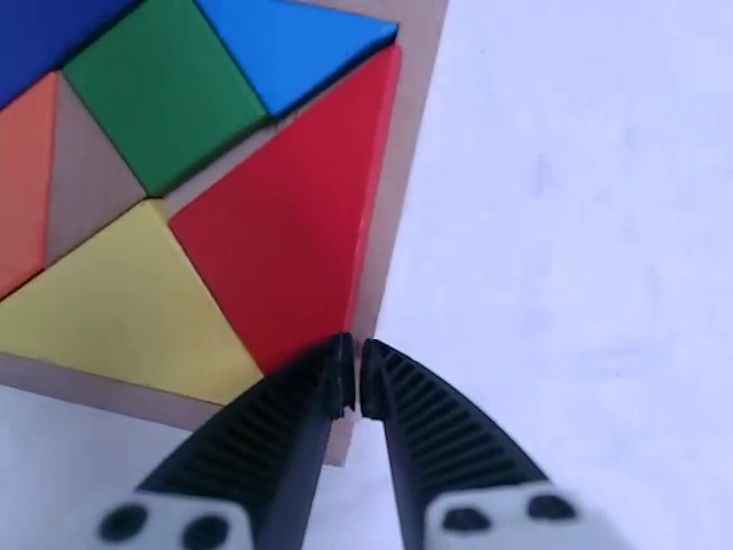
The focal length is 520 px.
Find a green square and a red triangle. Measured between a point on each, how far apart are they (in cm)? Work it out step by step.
Green square: at (158, 80), depth ≈ 12.2 cm
Red triangle: at (273, 237), depth ≈ 12.6 cm
Offset in the image plane ≈ 4.5 cm
Depth offset = 12.6 − 12.2 = 0.4 cm
Straight-line distance = √(offset in the image plane² + depth offset²) = √(4.5² + 0.4²) = 4.5 cm
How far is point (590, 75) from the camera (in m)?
0.118
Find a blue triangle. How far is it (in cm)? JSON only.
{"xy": [291, 48], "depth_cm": 11.7}
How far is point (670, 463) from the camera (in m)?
0.140
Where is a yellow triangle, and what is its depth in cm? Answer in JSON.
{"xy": [123, 309], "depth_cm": 13.7}
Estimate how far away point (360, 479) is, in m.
0.148
